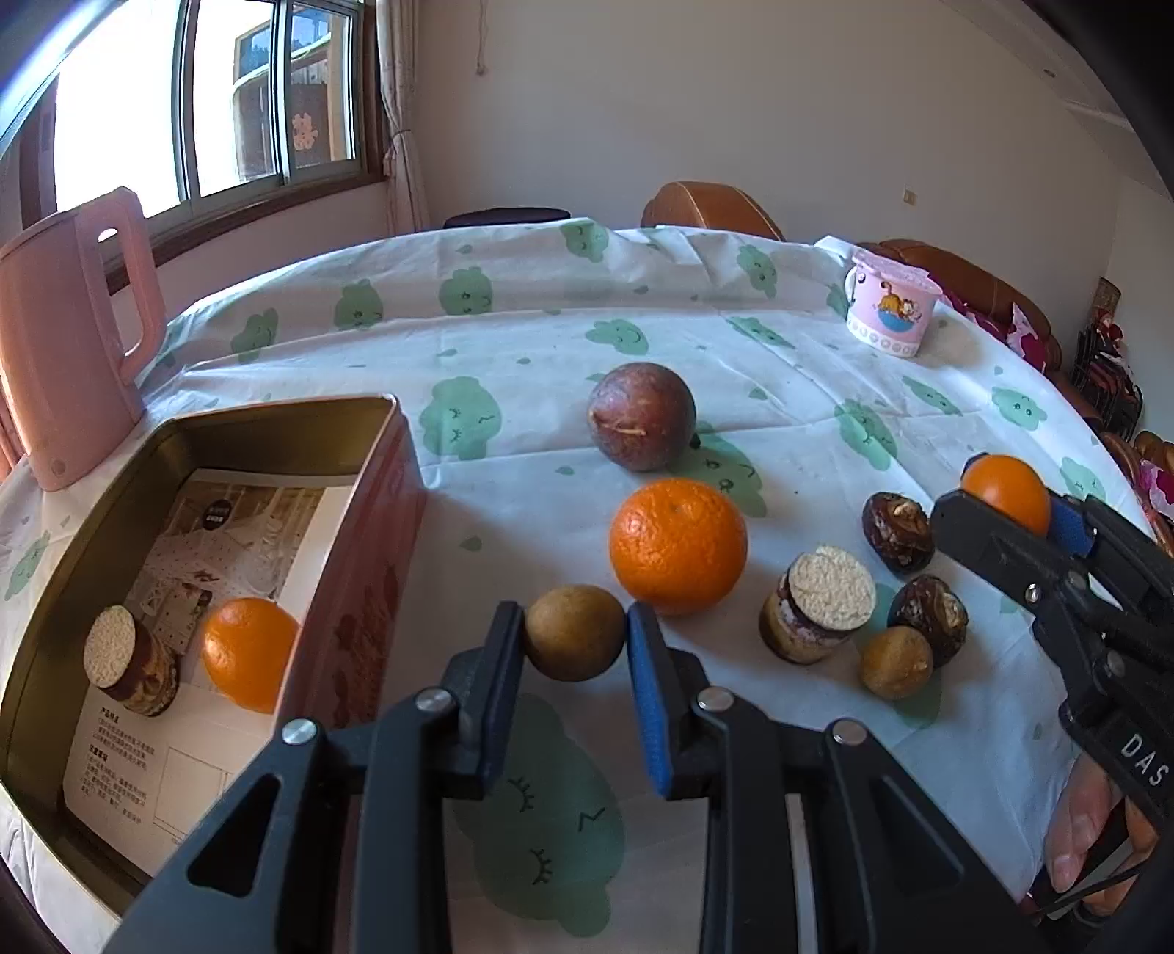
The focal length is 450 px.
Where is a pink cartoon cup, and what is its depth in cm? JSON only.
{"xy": [890, 296], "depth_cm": 31.2}
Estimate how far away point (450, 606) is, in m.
0.147
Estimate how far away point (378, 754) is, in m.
0.062
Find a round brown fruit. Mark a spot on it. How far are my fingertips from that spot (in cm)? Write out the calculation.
Where the fingertips would meet: at (573, 618), depth ≈ 13.1 cm
Round brown fruit: at (642, 412), depth ≈ 17.4 cm
Forward = object depth − fingertip depth = 17.4 − 13.1 = 4.3 cm
Right of the fingertips ≈ 2.7 cm
Down from the fingertips ≈ -7.0 cm
Straight-line distance = √(forward² + right² + down²) = √(4.3² + 2.7² + (-7.0)²) = 8.6 cm
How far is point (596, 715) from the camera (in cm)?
12.1
